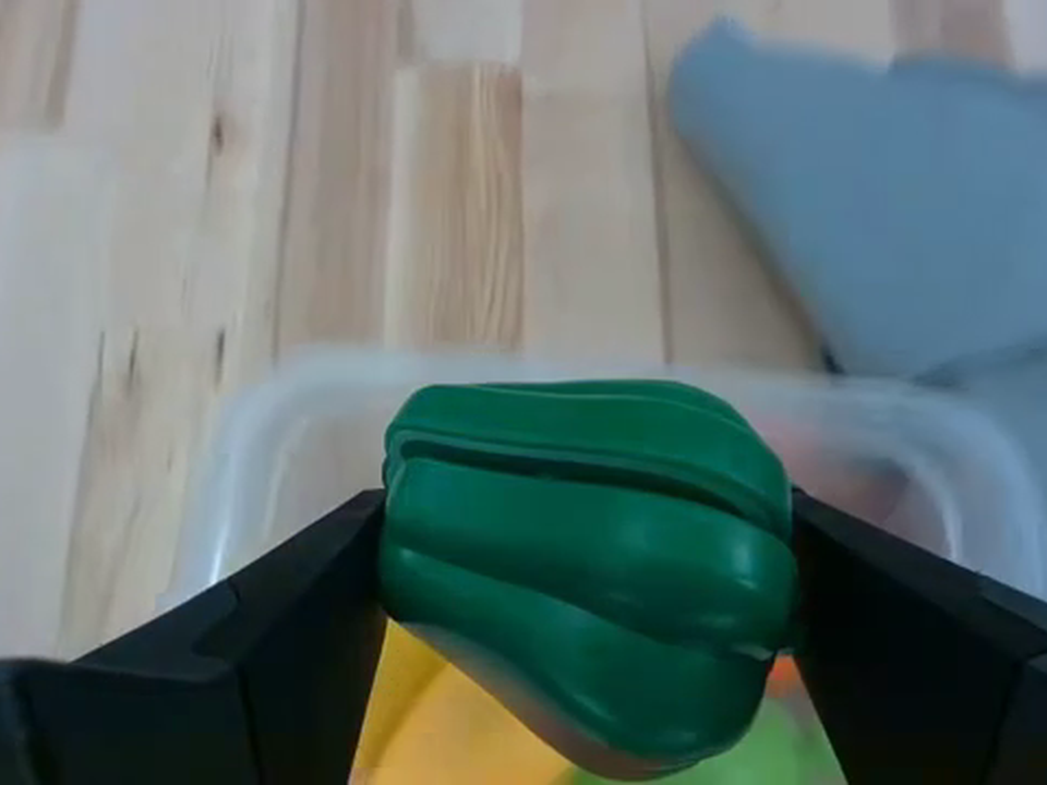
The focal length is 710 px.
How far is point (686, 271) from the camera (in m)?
0.228
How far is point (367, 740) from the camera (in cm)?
14.1
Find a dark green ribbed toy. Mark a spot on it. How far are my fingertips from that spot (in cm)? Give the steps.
Where the fingertips would meet: at (576, 523), depth: about 11.0 cm
Dark green ribbed toy: at (587, 559), depth: about 7.7 cm
Forward = object depth - fingertip depth = 7.7 - 11.0 = -3.3 cm
Right of the fingertips: about -0.2 cm
Down from the fingertips: about -0.2 cm
Straight-line distance = sqrt(forward^2 + right^2 + down^2) = sqrt((-3.3)^2 + (-0.2)^2 + (-0.2)^2) = 3.3 cm
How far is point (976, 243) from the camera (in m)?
0.195
